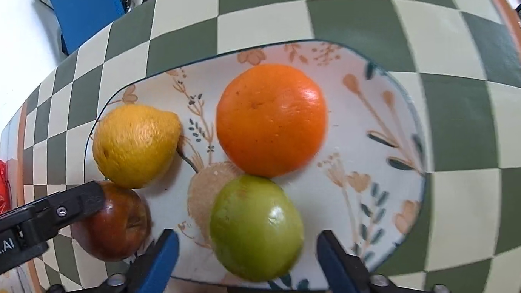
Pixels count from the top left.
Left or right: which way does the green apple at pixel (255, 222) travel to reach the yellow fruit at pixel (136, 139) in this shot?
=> left
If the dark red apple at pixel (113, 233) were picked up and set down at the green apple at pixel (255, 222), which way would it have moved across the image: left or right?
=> right
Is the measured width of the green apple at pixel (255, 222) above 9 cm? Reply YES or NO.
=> NO
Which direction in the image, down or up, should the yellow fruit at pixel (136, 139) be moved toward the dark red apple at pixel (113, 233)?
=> down
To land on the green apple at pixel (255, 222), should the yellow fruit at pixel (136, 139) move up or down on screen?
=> down
